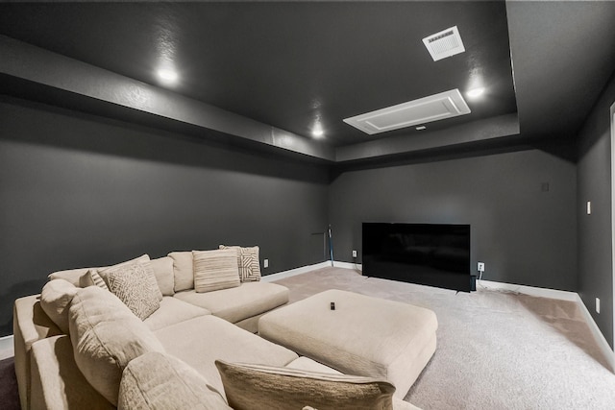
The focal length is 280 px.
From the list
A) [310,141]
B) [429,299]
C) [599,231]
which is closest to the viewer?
[599,231]

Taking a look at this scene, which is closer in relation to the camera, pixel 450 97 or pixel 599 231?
pixel 599 231

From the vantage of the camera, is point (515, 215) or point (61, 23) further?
point (515, 215)

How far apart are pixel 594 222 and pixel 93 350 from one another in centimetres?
405

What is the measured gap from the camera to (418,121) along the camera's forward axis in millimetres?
4055

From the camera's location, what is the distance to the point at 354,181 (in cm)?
610

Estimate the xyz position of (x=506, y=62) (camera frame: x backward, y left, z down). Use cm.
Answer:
(-248, -177, -126)

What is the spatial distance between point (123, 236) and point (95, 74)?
1716 millimetres

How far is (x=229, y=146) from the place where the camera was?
4379 mm

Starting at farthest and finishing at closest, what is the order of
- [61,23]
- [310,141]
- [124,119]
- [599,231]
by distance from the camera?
[310,141]
[124,119]
[599,231]
[61,23]

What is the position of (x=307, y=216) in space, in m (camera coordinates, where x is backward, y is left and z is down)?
(-5.82, -0.01, 0.24)

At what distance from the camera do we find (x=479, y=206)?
4605mm

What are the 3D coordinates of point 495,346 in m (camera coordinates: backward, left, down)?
(-2.49, -1.67, 1.26)

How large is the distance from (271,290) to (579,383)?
8.25ft

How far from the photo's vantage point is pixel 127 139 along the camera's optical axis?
10.8 ft

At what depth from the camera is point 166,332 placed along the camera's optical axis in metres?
1.83

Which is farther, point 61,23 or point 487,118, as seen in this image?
point 487,118

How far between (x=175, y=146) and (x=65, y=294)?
8.94ft

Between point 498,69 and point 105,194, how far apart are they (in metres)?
4.23

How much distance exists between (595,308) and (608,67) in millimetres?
2239

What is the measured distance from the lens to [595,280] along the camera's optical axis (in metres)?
2.77

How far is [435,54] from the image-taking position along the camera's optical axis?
236 centimetres

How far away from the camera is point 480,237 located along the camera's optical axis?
4.57 metres
